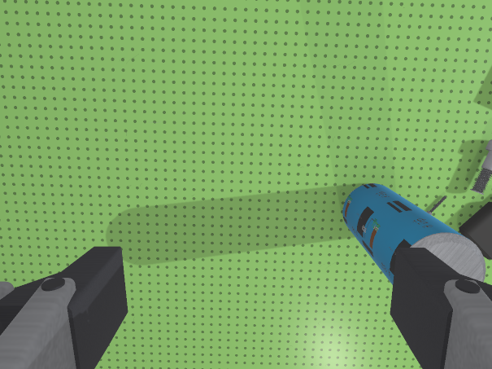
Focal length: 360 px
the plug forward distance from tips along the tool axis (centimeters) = 21.8
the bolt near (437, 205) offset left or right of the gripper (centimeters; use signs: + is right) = +17.0
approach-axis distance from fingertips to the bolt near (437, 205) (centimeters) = 23.0
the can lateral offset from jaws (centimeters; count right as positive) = +9.5
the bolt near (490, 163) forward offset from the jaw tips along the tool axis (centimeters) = 22.2
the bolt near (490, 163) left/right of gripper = right
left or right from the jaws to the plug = right
